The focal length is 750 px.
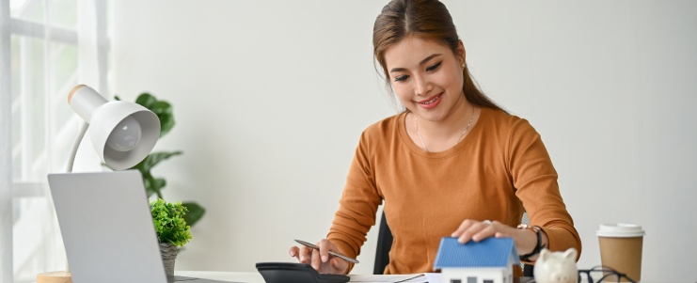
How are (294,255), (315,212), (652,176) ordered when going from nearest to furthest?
(294,255)
(652,176)
(315,212)

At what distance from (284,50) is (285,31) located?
9 centimetres

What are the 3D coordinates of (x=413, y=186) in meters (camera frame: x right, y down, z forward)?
(0.17, 0.12, 1.97)

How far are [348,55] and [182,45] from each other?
35.0 inches

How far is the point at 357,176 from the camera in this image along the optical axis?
2072 mm

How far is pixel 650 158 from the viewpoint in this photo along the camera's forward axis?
3078mm

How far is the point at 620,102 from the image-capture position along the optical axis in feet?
10.2

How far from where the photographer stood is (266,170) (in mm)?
3709

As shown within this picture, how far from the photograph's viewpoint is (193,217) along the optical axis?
3.67m

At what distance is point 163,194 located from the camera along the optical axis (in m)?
3.85

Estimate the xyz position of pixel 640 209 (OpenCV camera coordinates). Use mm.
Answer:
(1201, 279, 3100)

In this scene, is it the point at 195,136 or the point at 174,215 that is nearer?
the point at 174,215

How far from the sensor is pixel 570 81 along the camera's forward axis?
318cm

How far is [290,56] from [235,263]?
107 centimetres

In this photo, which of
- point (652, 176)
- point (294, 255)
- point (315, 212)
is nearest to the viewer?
point (294, 255)

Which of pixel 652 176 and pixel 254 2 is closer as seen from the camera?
pixel 652 176

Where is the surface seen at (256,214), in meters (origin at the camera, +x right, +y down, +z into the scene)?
(-0.46, 0.36, 3.72)

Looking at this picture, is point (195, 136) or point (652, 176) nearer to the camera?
point (652, 176)

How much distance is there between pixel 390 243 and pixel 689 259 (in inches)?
60.0

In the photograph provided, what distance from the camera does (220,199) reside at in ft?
12.4

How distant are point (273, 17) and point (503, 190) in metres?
2.09

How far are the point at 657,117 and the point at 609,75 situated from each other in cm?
26

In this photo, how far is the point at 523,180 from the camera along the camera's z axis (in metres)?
1.79
